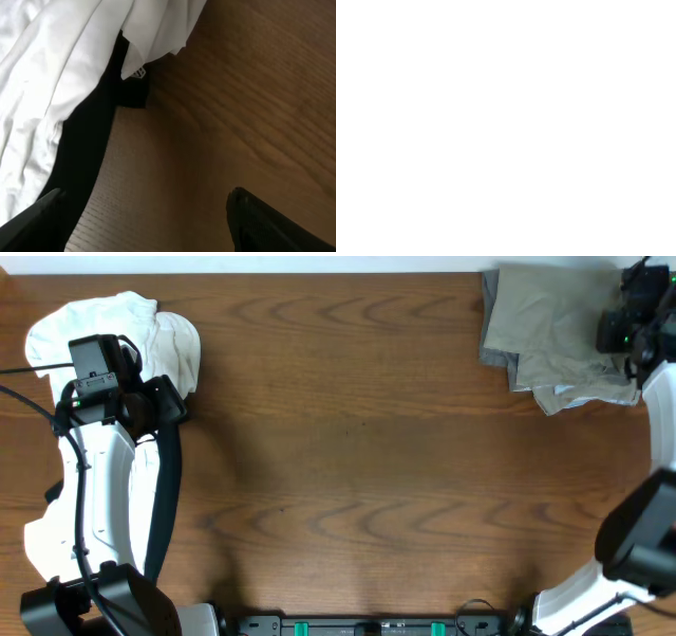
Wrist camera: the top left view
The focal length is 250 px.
Aim at the T-shirt near (0,73) image vertical direction: Up.
the T-shirt near (0,73) forward offset from the gripper tips along the tool axis: 4.8 in.
required lateral move for the T-shirt near (0,73): Left.
